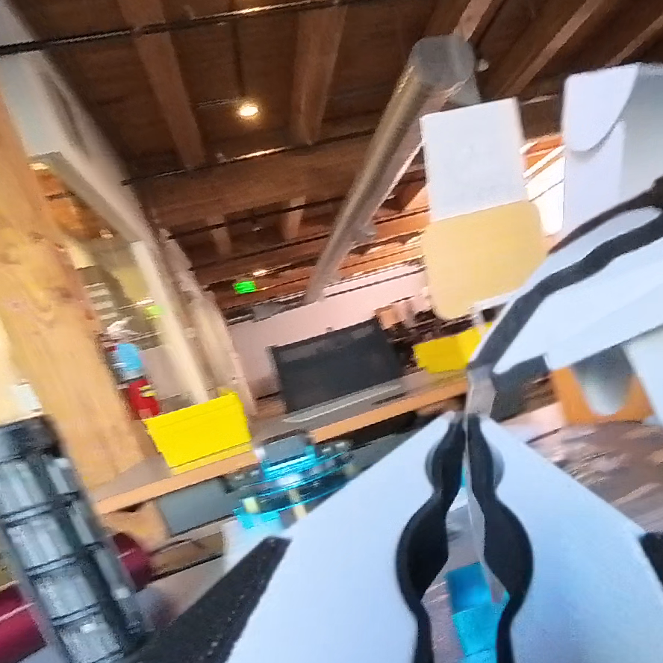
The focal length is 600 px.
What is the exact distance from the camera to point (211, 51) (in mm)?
5984

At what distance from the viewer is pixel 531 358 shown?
0.503 feet

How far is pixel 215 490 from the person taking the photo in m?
1.447

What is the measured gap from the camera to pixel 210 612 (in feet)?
0.265

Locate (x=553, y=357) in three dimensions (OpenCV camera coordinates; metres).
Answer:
(0.059, 0.006, 0.153)

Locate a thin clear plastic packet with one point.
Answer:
(476, 499)

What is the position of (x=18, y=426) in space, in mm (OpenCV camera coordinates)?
(-183, 65, 418)

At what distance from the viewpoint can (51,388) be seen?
2.703 m

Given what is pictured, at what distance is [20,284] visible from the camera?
272.2 centimetres

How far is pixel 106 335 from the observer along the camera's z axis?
284.9cm

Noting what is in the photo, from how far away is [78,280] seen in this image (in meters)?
2.887
